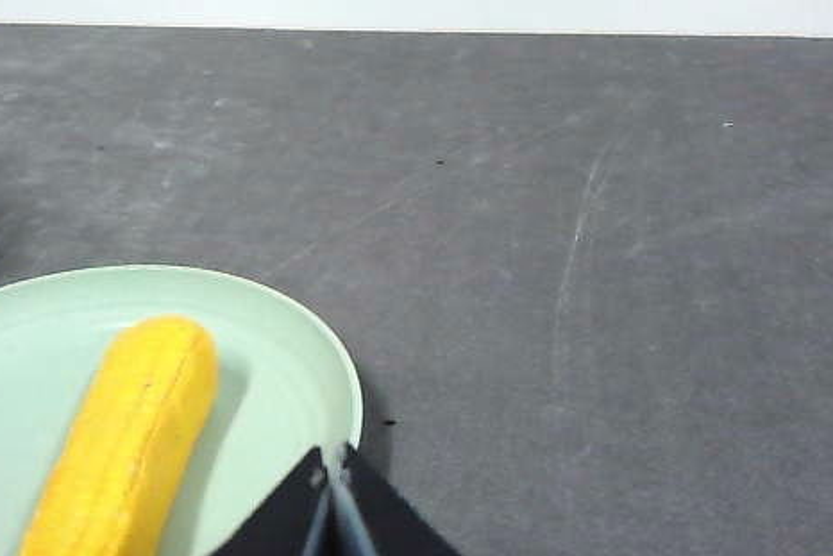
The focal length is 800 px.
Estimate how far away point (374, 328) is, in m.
0.365
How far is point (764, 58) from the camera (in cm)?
65.1
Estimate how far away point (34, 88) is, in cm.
64.3
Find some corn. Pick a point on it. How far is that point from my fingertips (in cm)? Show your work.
Where the fingertips would meet: at (331, 466), depth: about 13.4 cm
Corn: at (90, 544), depth: about 22.3 cm
Ahead = object depth - fingertip depth = 22.3 - 13.4 = 8.9 cm
Right of the fingertips: about -6.7 cm
Down from the fingertips: about 3.9 cm
Total distance = sqrt(ahead^2 + right^2 + down^2) = sqrt(8.9^2 + (-6.7)^2 + 3.9^2) = 11.8 cm
